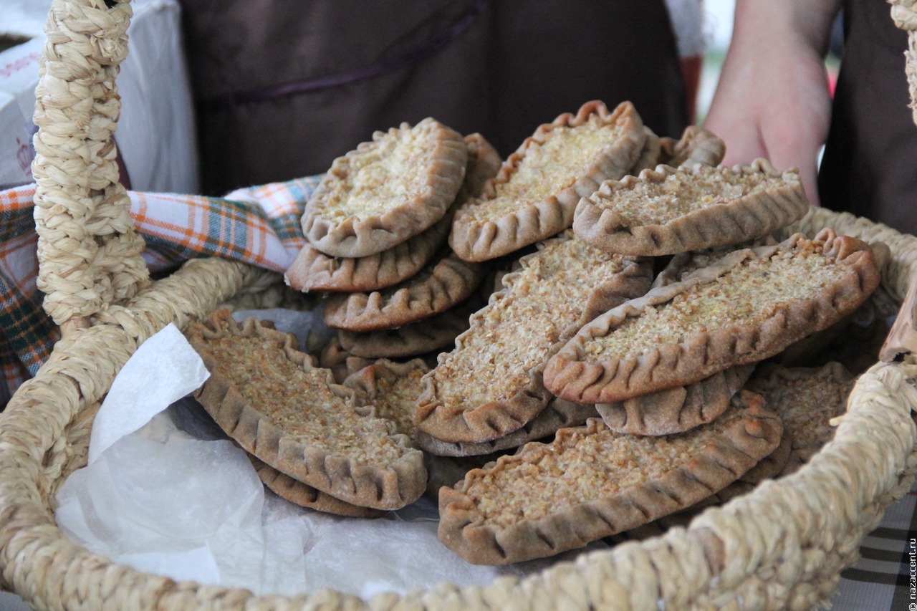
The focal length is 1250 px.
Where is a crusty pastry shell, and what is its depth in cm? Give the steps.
Location: (610, 508)
Edges: (442, 541), (778, 442)
Size in the image = √((778 − 442)² + (541 − 442)²) = 350 px
Actual size ≈ 14.7 cm
Distance = focal length × actual size ÷ size in the image = 1250 × 14.7 ÷ 350 = 52.5 cm
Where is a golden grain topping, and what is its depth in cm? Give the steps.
Location: (582, 470)
Edges: (472, 498), (742, 412)
Size in the image = √((742 − 472)² + (498 − 412)²) = 283 px
Actual size ≈ 12.4 cm
Distance = focal length × actual size ÷ size in the image = 1250 × 12.4 ÷ 283 = 54.8 cm
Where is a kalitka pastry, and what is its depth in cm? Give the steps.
Location: (598, 483)
Edges: (441, 530), (779, 431)
Size in the image = √((779 − 441)² + (530 − 431)²) = 352 px
Actual size ≈ 15.2 cm
Distance = focal length × actual size ÷ size in the image = 1250 × 15.2 ÷ 352 = 54.0 cm
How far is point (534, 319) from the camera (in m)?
0.612
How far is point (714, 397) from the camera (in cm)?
55.2
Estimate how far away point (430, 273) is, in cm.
67.8
